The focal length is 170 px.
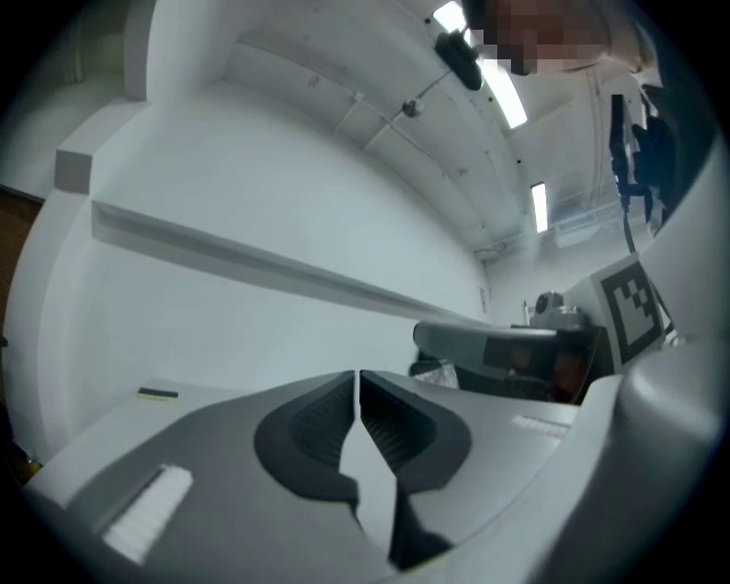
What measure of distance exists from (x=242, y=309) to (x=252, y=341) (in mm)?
180

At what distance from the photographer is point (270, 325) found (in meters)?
0.89

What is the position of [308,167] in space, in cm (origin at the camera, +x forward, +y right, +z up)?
(113.3, -41.6, 95.5)

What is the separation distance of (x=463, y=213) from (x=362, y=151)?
6.639ft

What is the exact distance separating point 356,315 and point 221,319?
876 millimetres

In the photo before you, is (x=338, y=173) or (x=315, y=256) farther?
(x=338, y=173)

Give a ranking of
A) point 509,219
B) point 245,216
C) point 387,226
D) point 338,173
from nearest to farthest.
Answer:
point 245,216 < point 338,173 < point 387,226 < point 509,219

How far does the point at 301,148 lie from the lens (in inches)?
44.63

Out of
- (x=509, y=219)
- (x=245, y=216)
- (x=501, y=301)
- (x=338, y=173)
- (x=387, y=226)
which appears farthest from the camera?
(x=501, y=301)

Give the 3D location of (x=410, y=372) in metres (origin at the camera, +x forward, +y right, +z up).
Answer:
(1.531, 0.457, -0.789)

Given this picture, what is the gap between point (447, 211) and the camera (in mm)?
2619

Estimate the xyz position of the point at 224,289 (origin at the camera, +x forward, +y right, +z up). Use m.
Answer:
(0.769, -0.731, 0.007)

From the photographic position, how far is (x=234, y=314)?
30.67 inches

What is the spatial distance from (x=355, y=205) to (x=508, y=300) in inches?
171.34

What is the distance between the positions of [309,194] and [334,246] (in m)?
0.42

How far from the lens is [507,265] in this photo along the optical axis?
366.2cm

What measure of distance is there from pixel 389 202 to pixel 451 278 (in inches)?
54.31

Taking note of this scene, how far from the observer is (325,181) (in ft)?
3.97

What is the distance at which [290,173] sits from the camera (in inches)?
40.10

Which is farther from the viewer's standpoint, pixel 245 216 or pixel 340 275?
pixel 340 275

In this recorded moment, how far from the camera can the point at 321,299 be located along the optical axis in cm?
113.3

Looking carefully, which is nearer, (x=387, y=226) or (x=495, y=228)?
(x=387, y=226)

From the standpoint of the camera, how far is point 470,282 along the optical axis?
114.60 inches
